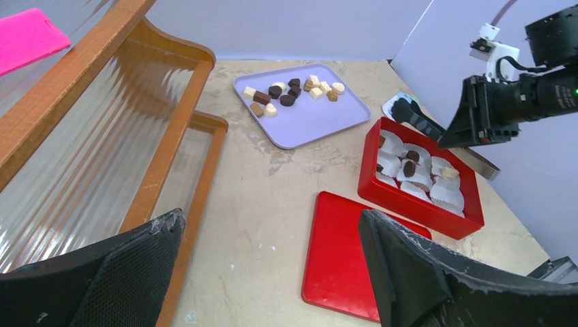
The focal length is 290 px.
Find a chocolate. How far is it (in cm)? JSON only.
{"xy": [275, 90], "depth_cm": 67.2}
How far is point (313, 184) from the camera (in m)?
0.571
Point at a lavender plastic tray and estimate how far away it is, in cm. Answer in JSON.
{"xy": [307, 120], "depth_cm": 66.7}
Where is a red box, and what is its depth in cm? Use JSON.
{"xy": [388, 197], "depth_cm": 56.1}
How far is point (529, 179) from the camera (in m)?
0.711
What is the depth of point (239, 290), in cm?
41.7
